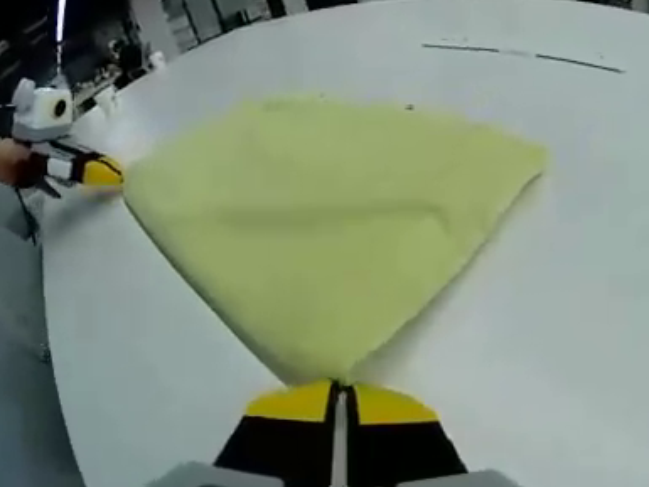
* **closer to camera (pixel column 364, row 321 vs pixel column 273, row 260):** pixel column 364, row 321
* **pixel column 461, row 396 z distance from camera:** 12cm
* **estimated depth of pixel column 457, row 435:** 11cm
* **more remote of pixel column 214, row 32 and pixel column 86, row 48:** pixel column 214, row 32
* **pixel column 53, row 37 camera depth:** 360cm
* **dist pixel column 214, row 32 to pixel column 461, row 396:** 656cm
